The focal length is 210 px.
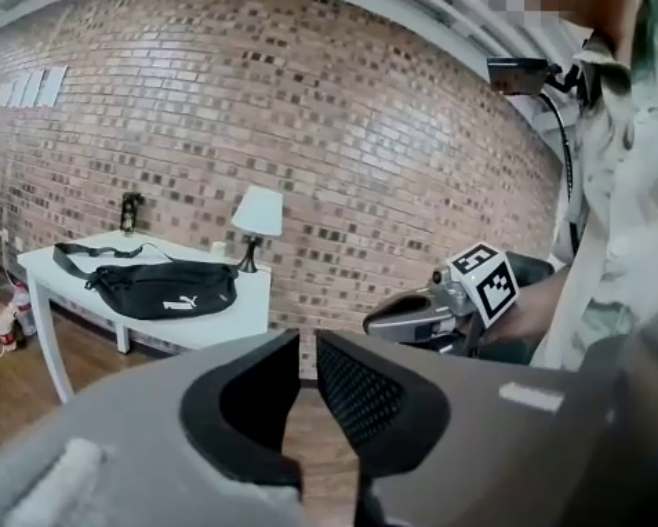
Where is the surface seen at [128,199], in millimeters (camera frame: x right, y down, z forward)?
(-912, -265, 667)

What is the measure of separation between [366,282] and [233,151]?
96.5 cm

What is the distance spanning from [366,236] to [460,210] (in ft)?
2.232

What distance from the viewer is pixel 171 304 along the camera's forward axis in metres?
0.417

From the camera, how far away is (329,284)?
111.9 cm

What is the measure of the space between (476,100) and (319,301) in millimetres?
1688

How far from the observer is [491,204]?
128.2 centimetres

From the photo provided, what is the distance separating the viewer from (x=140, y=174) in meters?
0.714

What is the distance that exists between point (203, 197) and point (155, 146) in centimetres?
37.5

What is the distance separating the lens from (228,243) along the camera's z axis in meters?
0.928

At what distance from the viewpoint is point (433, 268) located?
1272mm

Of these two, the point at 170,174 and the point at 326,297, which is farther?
the point at 326,297

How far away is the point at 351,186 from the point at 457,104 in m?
0.947

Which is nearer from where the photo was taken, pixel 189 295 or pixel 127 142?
pixel 189 295

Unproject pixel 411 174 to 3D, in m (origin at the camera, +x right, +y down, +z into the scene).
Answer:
(0.469, -0.478, 1.060)

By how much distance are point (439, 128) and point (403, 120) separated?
260 mm

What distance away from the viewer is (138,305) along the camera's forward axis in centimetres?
35.5

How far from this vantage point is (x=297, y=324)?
114.1cm

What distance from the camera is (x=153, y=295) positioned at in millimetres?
396

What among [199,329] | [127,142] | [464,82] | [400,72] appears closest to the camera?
[199,329]

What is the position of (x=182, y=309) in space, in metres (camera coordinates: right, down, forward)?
(-0.346, 0.123, 0.431)

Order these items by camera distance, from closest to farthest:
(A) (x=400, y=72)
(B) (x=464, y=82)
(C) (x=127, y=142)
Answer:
(C) (x=127, y=142) → (A) (x=400, y=72) → (B) (x=464, y=82)

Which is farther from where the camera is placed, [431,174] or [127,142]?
[431,174]
